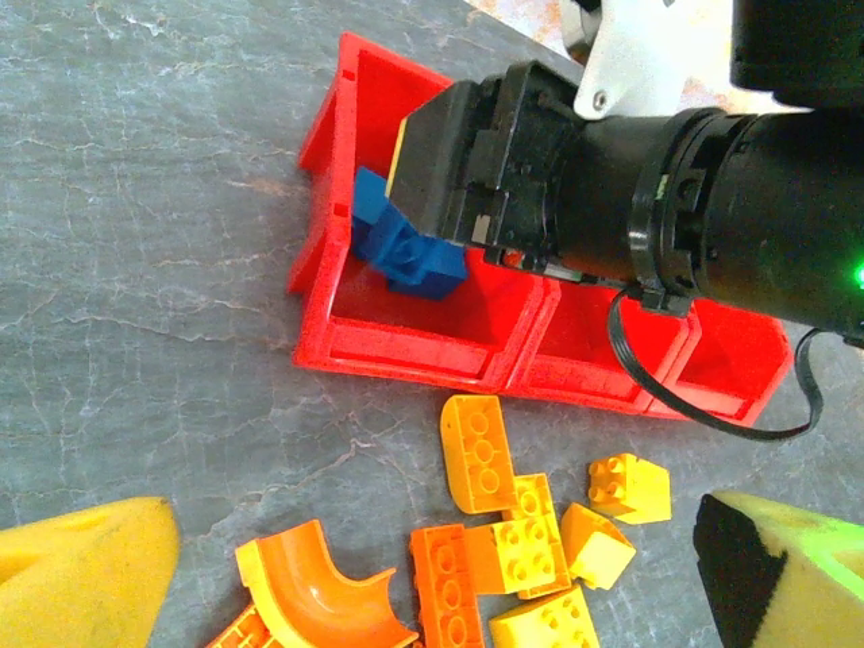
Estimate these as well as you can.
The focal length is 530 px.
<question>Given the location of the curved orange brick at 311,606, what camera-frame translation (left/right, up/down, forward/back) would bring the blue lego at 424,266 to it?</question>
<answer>1.9 inches to the left, 6.0 inches down, 3.4 inches back</answer>
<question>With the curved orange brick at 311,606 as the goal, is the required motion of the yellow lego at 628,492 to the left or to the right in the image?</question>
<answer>left</answer>
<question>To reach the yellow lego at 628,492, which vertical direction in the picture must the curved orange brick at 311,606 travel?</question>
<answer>up</answer>
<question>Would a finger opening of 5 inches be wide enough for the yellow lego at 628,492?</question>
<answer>yep</answer>
